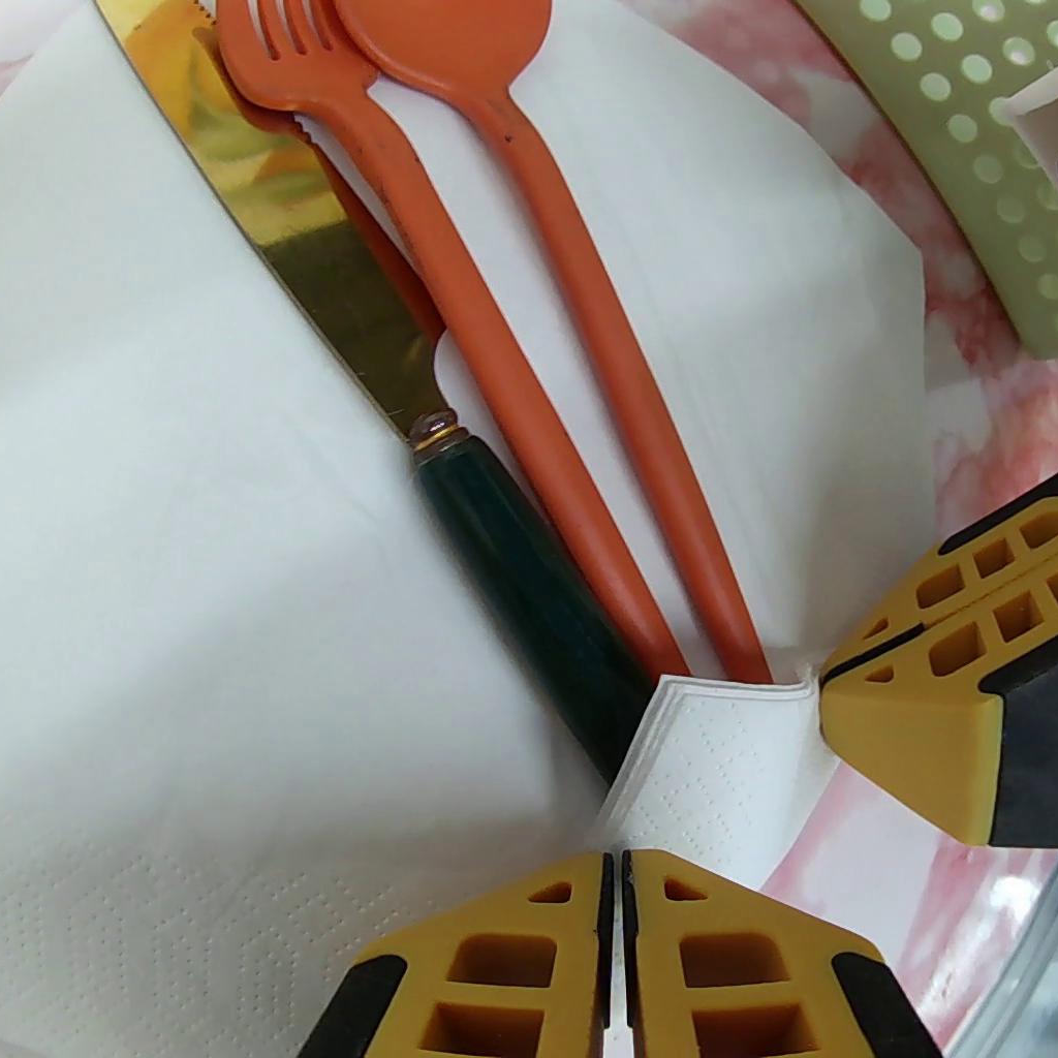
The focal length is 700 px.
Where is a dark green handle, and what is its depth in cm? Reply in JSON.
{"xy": [543, 603], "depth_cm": 8.8}
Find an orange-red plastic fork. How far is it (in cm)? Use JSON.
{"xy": [300, 64], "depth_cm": 7.5}
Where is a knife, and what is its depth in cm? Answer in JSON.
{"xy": [328, 251], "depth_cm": 7.9}
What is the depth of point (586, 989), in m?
0.06
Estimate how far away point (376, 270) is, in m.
0.08
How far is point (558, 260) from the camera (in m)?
0.10
